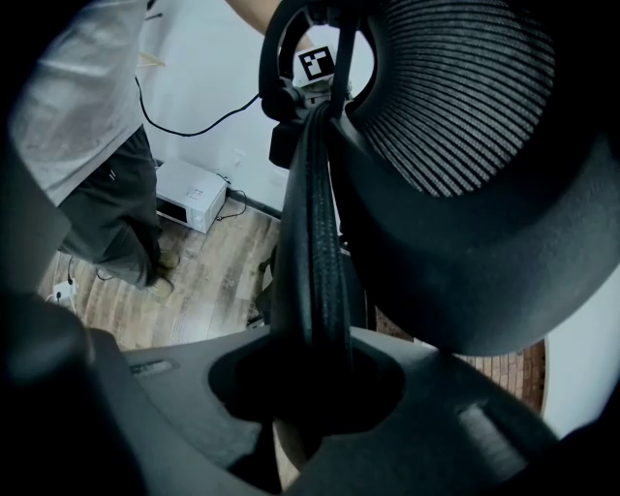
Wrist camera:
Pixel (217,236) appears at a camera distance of 95.2 cm.
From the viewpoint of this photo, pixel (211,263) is 86.9 cm away.
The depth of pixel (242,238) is 105.6 cm.
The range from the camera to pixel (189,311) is 68.7 cm.
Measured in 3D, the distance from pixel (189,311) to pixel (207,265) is 31.1 cm.
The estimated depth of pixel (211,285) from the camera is 82.2 cm.
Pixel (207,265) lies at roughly 85.0 cm from the camera.
